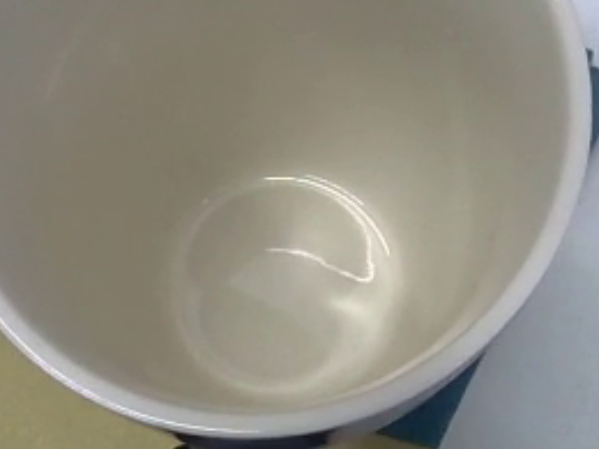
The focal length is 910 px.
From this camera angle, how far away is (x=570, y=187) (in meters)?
0.11

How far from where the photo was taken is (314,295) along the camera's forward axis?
166mm

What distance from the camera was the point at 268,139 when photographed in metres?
0.16

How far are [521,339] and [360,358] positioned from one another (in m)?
0.08

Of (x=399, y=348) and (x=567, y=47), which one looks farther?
(x=399, y=348)

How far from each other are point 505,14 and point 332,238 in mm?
58

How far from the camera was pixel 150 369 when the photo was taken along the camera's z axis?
138 mm

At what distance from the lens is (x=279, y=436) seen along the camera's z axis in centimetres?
9.8

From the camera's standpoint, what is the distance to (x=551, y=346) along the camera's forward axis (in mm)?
231

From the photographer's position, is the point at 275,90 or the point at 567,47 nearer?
the point at 567,47

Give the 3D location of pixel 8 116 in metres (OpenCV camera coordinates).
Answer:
(-0.038, -0.014, 0.119)

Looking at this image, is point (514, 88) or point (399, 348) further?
point (399, 348)

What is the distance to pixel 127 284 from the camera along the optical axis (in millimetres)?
147

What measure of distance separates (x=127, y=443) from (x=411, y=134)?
4.56 inches

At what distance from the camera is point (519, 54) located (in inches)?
4.76

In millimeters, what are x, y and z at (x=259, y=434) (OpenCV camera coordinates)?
(-4, 23, 98)

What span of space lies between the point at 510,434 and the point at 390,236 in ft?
0.29

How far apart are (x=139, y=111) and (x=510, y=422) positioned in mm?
132

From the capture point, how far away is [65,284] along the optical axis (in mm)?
124

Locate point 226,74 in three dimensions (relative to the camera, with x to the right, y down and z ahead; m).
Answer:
(-0.012, -0.024, 0.150)

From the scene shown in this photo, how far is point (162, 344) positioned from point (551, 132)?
7.4 centimetres
